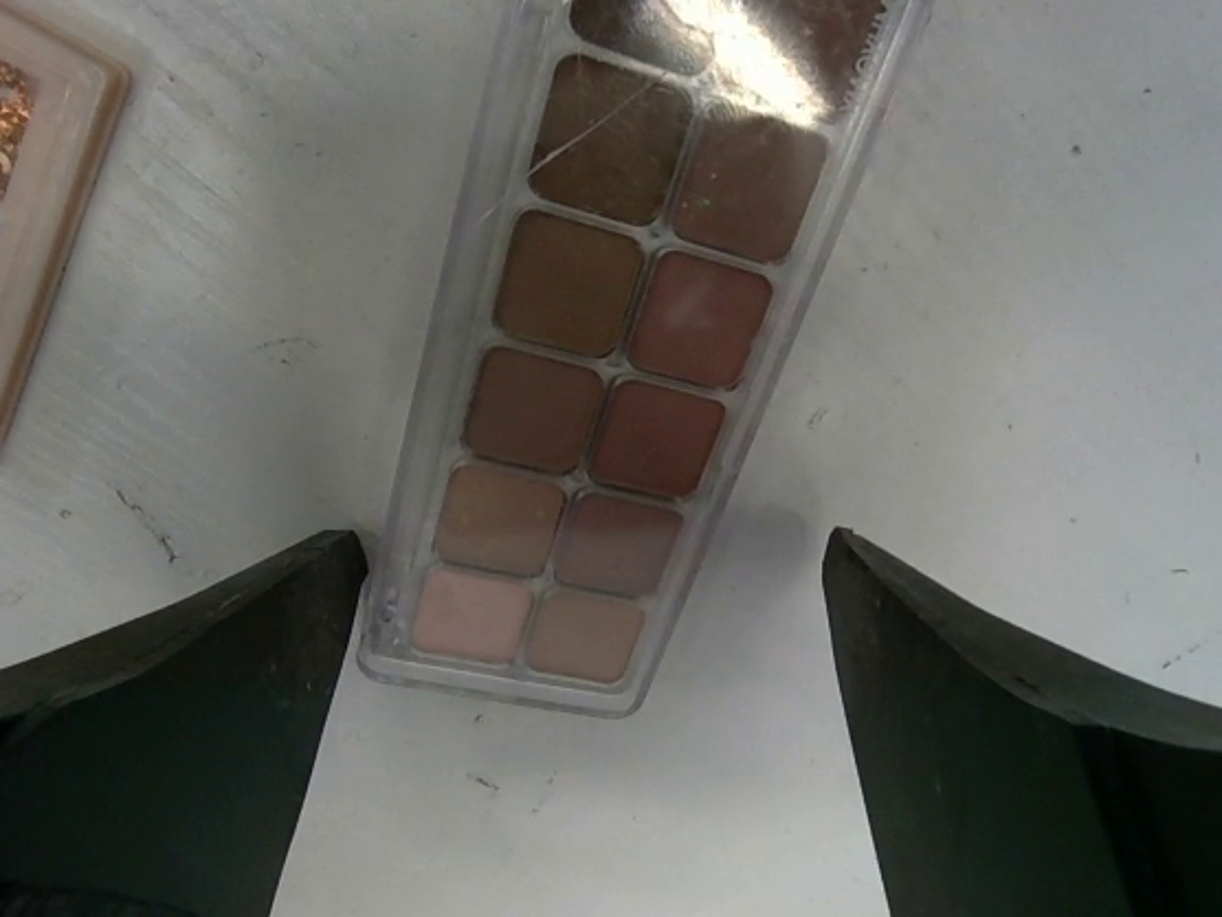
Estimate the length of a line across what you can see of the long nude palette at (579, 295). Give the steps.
Actual span: about 5.5 cm
Opposite edges: (445, 264), (789, 344)
Apparent span = sqrt((789 - 445)^2 + (344 - 264)^2) = 353 px
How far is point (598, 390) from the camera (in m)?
0.14
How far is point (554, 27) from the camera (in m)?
0.11
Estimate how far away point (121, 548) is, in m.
0.14
